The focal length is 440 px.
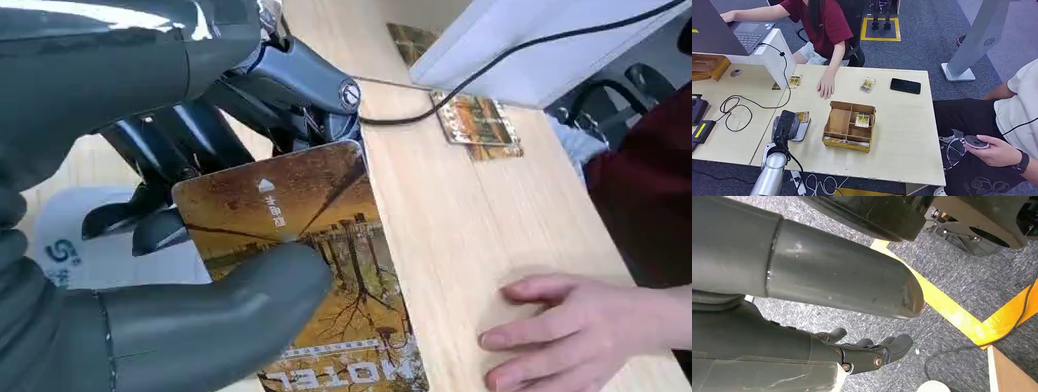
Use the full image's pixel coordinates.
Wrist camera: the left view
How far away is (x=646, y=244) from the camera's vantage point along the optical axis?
1.863 feet

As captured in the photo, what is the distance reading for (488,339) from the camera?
28.9 cm

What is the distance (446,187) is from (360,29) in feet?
0.542

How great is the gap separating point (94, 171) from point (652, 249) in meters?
0.621

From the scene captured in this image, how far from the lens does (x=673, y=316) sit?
1.103ft

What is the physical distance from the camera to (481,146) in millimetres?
402

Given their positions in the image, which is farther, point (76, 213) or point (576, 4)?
point (576, 4)

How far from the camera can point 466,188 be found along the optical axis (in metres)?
0.365

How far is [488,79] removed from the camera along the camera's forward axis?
1.341ft

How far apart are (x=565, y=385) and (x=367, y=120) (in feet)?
0.725

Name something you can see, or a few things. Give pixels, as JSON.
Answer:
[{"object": "card", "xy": [338, 276]}]

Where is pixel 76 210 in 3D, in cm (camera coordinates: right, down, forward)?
(-11.8, 0.6, 18.7)

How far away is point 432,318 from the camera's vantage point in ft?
0.919

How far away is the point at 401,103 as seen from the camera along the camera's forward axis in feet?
1.231

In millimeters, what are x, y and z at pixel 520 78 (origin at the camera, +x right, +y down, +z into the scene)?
(165, -112, 419)

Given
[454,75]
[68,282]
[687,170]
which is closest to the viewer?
[68,282]

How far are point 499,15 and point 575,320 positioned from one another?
226 millimetres

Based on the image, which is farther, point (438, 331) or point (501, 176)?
point (501, 176)
